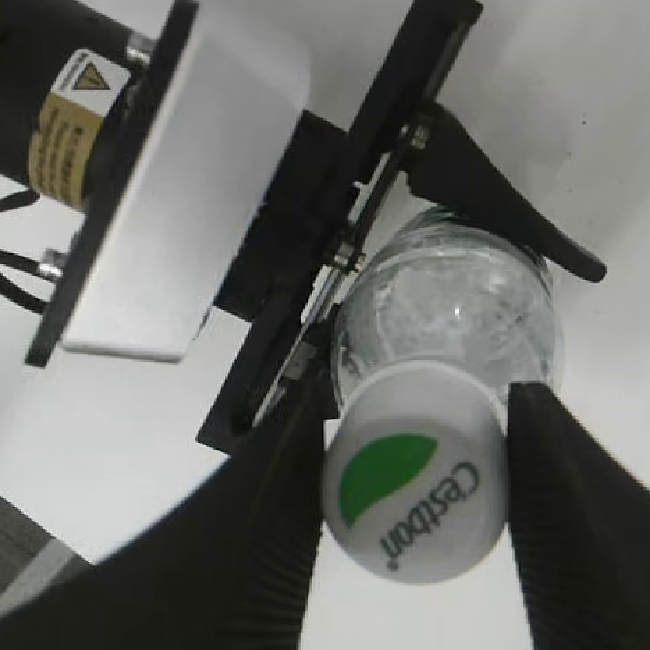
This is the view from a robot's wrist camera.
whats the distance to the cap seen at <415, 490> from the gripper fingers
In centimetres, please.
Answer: about 3.0 centimetres
